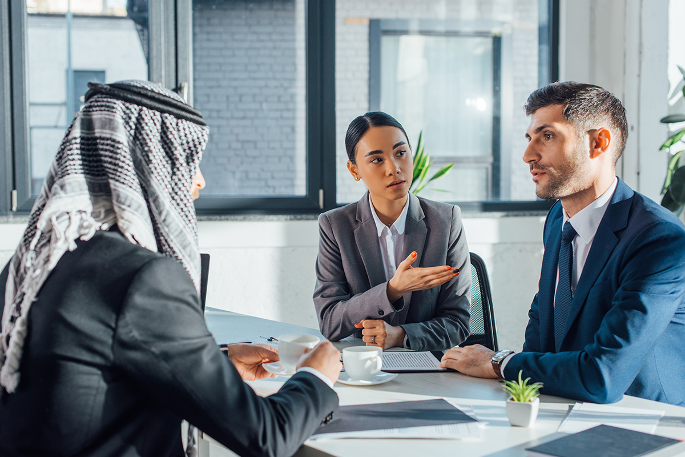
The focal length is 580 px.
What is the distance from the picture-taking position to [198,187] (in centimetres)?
143

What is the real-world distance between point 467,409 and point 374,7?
402 cm

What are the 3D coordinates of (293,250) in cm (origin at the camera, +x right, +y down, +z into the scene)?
(-31, 14, 364)

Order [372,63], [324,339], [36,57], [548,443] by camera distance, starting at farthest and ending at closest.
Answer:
[372,63], [36,57], [324,339], [548,443]

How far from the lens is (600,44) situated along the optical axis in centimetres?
396

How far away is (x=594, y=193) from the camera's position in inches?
64.4

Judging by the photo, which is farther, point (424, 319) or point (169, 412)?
point (424, 319)

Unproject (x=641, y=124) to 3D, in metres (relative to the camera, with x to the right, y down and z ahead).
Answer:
(1.93, -0.67, 3.75)

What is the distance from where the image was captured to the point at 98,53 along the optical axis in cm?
361

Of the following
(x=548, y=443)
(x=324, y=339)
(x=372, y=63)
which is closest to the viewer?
(x=548, y=443)

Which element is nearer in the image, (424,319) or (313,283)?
(424,319)

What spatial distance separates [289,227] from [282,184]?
48cm

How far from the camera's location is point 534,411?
1102 mm

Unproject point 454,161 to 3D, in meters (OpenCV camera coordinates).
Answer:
(0.88, -0.52, 4.57)

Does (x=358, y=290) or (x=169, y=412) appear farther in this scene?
(x=358, y=290)

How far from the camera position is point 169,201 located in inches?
42.0

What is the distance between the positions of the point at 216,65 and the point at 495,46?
2149mm

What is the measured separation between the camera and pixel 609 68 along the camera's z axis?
3955 mm

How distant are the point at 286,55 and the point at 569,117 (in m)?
2.71

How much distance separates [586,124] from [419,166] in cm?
206

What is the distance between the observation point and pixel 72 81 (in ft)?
11.7

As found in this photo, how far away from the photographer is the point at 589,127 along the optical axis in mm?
1663

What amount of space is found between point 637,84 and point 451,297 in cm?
256
